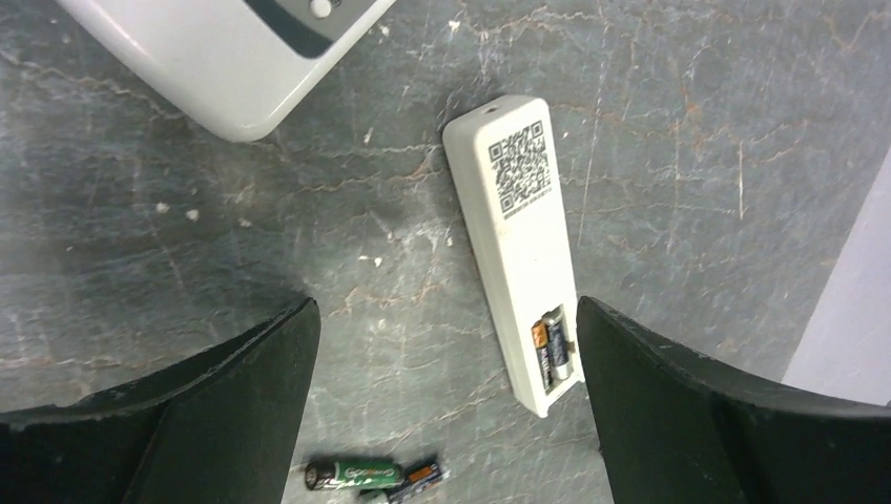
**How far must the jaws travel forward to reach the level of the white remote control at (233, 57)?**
2.0 cm

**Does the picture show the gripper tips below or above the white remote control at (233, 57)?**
below

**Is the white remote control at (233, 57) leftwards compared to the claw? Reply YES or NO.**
YES

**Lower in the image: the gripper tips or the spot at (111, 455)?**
the spot at (111, 455)

